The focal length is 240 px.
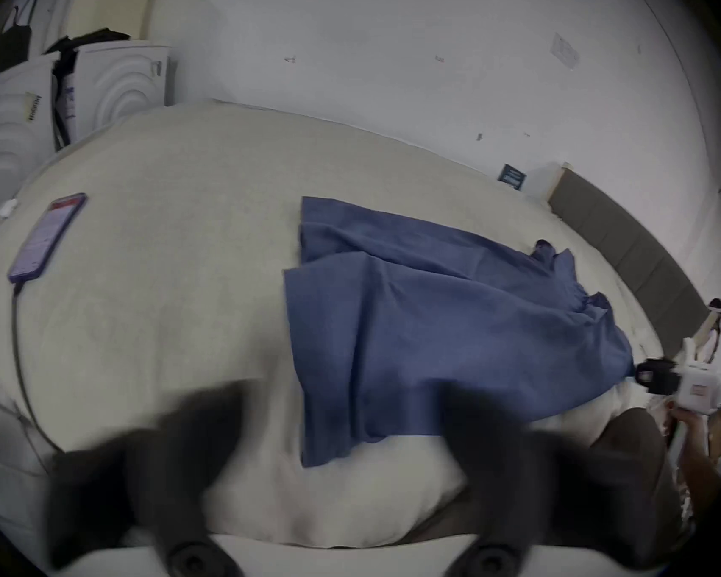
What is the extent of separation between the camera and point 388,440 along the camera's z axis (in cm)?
14.6

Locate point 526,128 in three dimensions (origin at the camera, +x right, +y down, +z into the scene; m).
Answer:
(0.930, -0.847, 0.916)

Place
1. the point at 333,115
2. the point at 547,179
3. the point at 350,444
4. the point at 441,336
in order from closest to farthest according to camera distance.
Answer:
the point at 350,444 < the point at 441,336 < the point at 333,115 < the point at 547,179

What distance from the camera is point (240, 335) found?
0.511 ft

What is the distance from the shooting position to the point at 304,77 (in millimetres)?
783

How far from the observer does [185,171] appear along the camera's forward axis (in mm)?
270

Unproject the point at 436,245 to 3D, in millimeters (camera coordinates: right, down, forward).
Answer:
(98, -55, 297)

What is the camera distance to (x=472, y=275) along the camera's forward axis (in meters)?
0.258

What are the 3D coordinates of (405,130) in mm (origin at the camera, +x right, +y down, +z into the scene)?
(228, -752, 982)

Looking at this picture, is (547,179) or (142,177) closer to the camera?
(142,177)

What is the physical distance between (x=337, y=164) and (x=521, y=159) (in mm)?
1259

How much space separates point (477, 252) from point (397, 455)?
27.3cm

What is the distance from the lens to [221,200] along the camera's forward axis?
0.247 m

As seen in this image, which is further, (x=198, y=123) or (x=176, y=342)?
(x=198, y=123)

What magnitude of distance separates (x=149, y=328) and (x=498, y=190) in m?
1.024

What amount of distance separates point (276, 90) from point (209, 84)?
37.5cm

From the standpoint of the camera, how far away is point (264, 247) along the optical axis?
0.218m

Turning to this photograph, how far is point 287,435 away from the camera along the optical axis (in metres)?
0.125

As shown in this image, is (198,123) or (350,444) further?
(198,123)

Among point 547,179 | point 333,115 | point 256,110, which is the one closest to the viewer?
point 256,110

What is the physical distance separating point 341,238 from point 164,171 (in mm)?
312

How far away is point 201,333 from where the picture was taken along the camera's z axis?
14.6cm

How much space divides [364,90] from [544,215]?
0.991m
